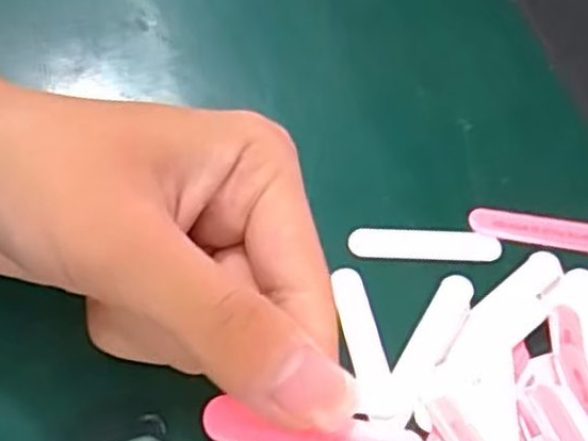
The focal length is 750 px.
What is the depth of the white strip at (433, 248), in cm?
25.8
